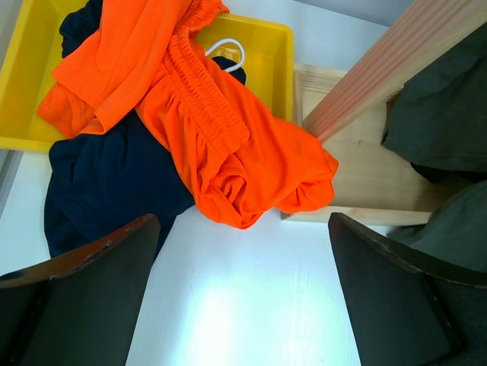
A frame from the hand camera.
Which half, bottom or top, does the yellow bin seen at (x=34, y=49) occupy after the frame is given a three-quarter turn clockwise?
Bottom
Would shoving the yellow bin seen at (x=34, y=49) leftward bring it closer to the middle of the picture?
No
